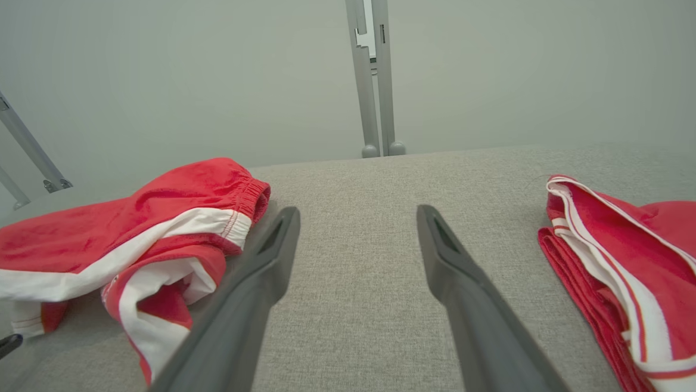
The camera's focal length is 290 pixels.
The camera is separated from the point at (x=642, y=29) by 53.1 centimetres.
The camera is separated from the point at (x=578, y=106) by 63.0 centimetres.
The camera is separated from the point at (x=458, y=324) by 7.3 centimetres.
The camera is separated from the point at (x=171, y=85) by 70.4 centimetres.
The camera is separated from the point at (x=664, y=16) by 51.3 centimetres.
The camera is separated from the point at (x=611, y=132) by 65.1 centimetres.
